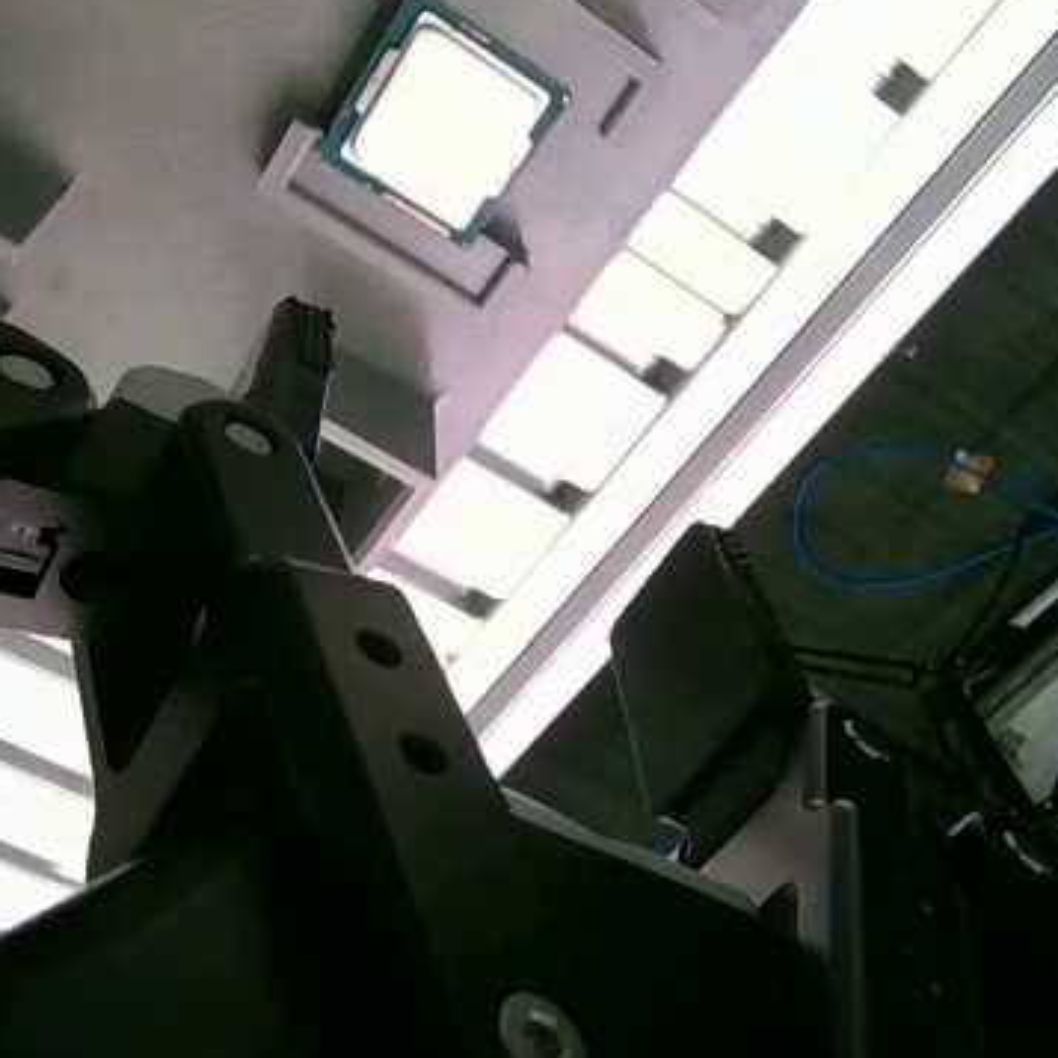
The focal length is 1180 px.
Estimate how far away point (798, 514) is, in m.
1.330
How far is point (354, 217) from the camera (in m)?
0.247
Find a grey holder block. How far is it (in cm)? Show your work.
Location: (333, 203)
Edges: (273, 154), (508, 298)
Apparent size = √((508 − 273)² + (298 − 154)²) = 276 px
Real size ≈ 5.7 cm
Distance from the camera = focal length × real size / apparent size = 1180 × 5.7 / 276 = 24.4 cm
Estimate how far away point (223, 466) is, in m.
0.108
